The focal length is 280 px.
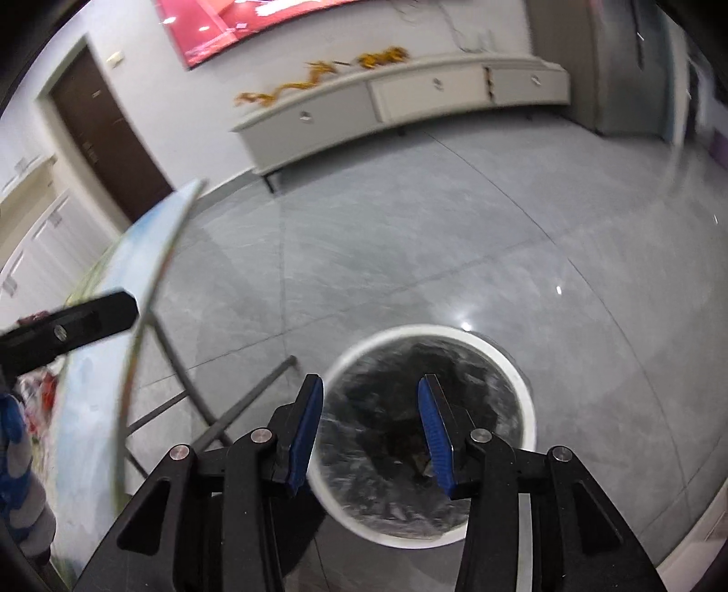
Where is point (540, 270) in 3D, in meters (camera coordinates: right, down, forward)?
(0.433, -0.101, 0.615)

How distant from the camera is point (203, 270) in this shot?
1.051 meters

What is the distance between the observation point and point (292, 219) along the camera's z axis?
1.040 meters

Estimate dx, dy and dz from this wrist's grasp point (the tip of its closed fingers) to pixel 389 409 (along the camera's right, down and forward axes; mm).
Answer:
(22, 86, 204)

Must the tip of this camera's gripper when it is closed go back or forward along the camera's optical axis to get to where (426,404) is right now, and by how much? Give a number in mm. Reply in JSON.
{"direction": "back", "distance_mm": 28}

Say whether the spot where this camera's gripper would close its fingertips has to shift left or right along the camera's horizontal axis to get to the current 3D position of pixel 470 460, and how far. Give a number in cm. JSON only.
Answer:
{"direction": "right", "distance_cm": 2.8}

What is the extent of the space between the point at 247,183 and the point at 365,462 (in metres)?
1.656

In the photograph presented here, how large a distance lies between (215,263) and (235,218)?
0.313 metres

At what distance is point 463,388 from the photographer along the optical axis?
308 mm

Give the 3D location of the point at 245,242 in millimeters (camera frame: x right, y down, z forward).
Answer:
(-514, -282, 1058)

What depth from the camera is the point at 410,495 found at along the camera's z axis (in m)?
0.242

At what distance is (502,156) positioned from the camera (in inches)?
37.64

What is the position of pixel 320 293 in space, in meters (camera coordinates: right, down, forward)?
(-0.137, -0.046, 0.767)

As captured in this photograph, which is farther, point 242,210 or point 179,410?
point 242,210

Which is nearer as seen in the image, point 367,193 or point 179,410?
point 179,410

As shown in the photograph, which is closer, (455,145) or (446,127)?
(455,145)

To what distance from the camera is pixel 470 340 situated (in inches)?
11.67

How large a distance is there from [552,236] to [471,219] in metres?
0.254

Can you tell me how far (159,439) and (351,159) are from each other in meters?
1.406

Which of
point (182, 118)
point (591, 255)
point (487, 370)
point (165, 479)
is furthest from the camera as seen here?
point (182, 118)

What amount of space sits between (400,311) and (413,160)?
771mm

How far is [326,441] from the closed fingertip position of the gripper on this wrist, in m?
0.192

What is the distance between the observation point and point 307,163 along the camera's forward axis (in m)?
1.331

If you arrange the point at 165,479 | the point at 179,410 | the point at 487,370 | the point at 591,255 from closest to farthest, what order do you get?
the point at 165,479
the point at 487,370
the point at 591,255
the point at 179,410

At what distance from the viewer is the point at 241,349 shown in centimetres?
73.1

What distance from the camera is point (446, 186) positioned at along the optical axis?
910 mm

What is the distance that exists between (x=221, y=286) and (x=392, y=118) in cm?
105.4
